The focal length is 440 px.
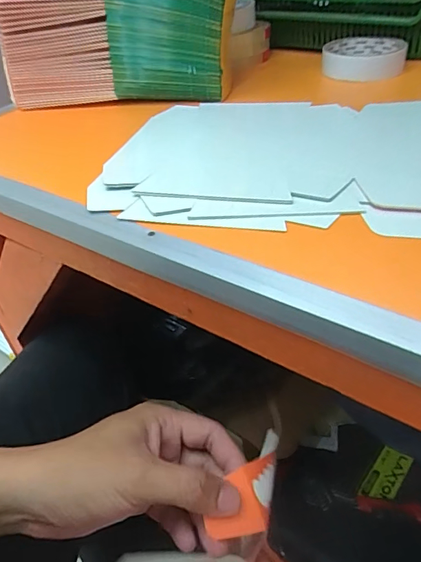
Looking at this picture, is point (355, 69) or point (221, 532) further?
point (355, 69)

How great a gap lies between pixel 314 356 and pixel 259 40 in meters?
0.461

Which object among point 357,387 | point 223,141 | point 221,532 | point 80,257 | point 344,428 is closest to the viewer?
point 357,387

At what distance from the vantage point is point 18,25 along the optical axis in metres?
0.435

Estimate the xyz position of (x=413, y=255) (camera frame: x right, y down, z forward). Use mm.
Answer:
(116, -15, 250)

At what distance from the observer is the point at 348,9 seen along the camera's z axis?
515 mm

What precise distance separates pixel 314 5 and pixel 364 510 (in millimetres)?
702

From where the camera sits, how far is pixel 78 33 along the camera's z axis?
425 millimetres

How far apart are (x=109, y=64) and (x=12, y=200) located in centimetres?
20.4

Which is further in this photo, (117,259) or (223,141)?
(223,141)

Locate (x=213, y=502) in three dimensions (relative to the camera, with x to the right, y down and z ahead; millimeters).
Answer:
(2, 120, 237)

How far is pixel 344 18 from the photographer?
517mm

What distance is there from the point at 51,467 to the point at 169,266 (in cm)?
12.8

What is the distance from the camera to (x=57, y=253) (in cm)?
32.6

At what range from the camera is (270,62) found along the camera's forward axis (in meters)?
0.562

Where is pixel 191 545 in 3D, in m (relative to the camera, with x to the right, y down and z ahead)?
(-0.011, 0.157, 0.261)

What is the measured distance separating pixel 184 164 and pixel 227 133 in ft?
0.177

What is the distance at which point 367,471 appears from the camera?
2.337ft

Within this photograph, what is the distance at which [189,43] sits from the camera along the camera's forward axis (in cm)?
41.4

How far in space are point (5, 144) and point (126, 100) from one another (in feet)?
0.474

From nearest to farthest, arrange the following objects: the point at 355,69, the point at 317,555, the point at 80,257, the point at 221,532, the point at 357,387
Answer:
1. the point at 357,387
2. the point at 221,532
3. the point at 80,257
4. the point at 355,69
5. the point at 317,555

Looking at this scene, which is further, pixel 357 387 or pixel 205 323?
pixel 205 323

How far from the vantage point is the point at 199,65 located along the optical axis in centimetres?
42.3
